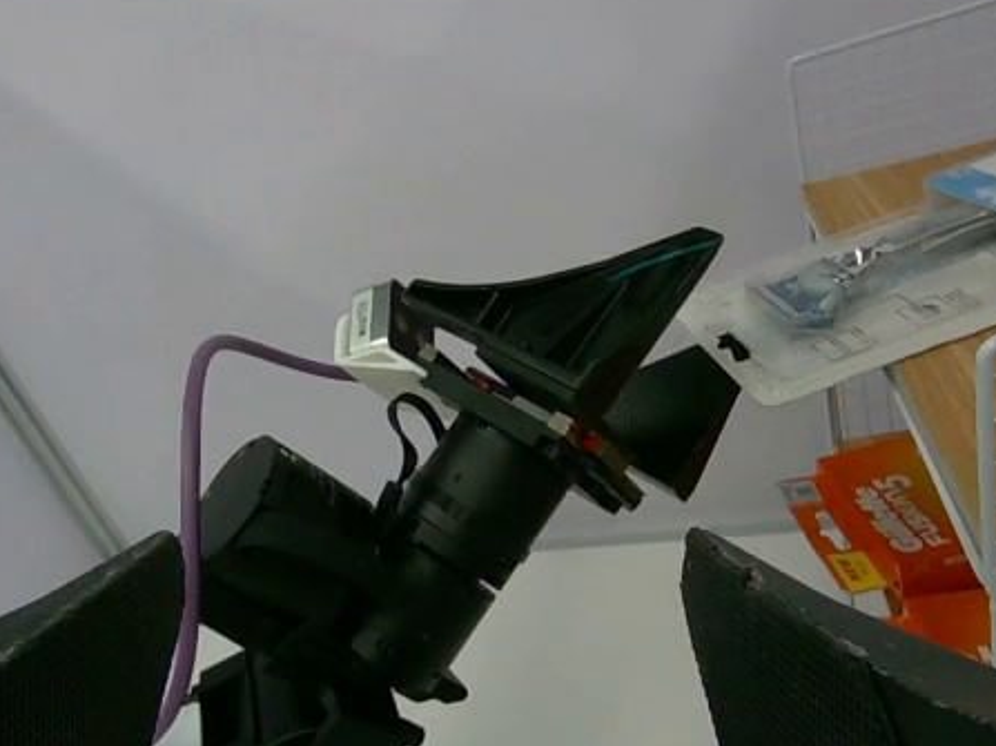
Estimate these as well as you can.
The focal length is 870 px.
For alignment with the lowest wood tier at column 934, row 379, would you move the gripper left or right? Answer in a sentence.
The lowest wood tier at column 934, row 379 lies to the gripper's right.

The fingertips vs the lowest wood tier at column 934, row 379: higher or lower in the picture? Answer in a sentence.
The fingertips are lower in the picture.

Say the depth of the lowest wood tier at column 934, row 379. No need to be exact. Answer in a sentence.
In camera coordinates, the lowest wood tier at column 934, row 379 has a depth of 12 in.

